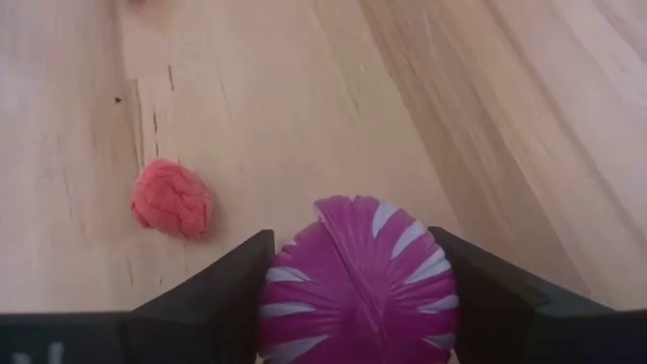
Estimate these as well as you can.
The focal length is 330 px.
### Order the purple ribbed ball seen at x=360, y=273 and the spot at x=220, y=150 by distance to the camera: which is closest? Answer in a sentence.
Out of the purple ribbed ball seen at x=360, y=273 and the spot at x=220, y=150, closest to the camera is the purple ribbed ball seen at x=360, y=273.

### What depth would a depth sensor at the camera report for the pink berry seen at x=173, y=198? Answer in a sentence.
The pink berry seen at x=173, y=198 is at a depth of 11.1 cm.

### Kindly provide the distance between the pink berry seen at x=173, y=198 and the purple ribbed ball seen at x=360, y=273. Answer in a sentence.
The vector from the pink berry seen at x=173, y=198 to the purple ribbed ball seen at x=360, y=273 has a length of 7.0 cm.

